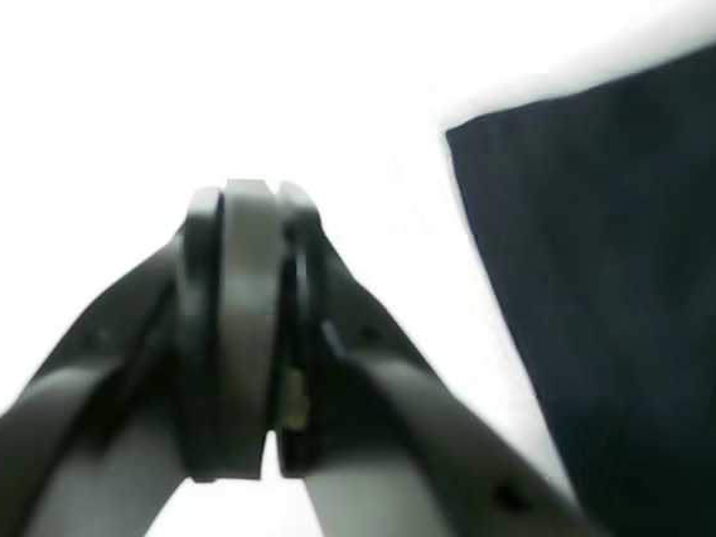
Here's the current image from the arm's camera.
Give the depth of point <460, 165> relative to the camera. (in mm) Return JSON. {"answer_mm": 230}
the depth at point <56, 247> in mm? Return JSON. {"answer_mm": 267}
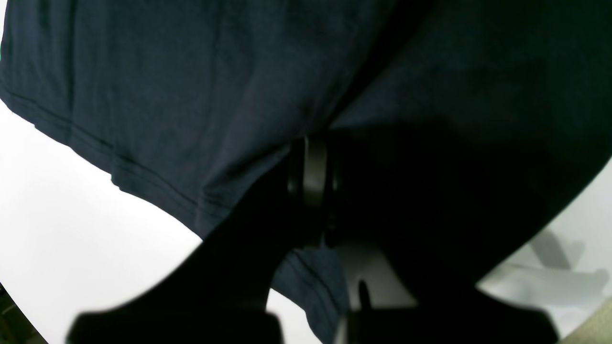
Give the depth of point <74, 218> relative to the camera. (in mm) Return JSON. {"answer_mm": 200}
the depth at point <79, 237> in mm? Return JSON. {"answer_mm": 206}
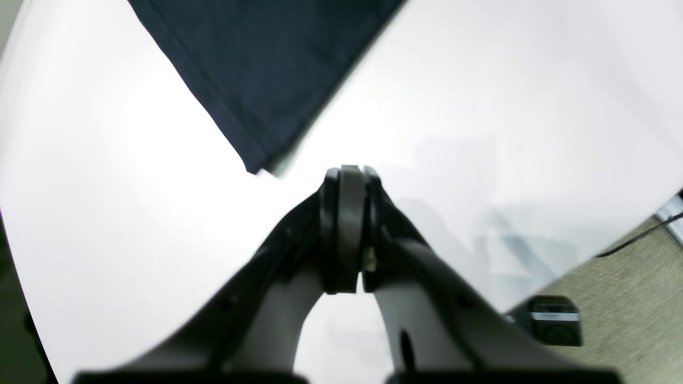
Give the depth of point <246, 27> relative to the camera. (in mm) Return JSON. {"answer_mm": 239}
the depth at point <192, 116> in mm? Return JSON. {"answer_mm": 270}
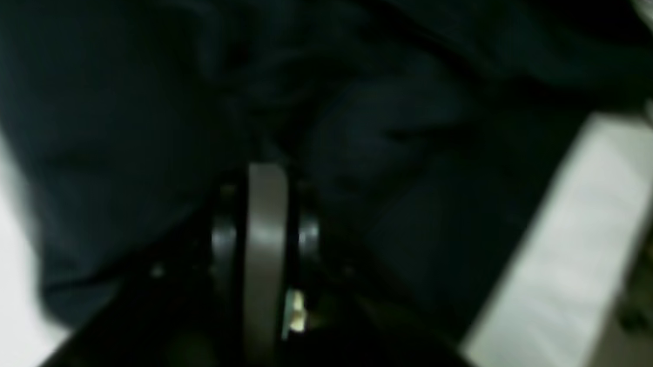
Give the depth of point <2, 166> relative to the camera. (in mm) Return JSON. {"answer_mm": 141}
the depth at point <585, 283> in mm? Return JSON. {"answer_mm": 259}
